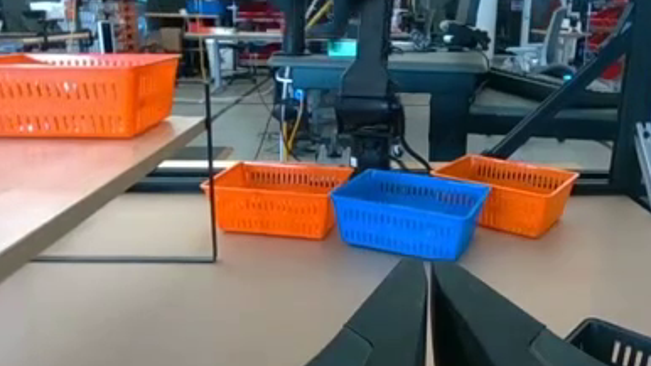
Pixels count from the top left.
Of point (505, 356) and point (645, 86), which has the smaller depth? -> point (505, 356)
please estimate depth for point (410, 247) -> 554 millimeters
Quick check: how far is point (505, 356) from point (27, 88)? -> 564 millimeters
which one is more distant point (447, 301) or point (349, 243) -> point (349, 243)
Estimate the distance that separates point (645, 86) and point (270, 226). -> 538 millimeters
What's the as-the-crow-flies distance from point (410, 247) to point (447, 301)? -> 477 millimeters
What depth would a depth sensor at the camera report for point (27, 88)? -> 532 millimeters
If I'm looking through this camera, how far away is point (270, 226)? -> 608 millimeters
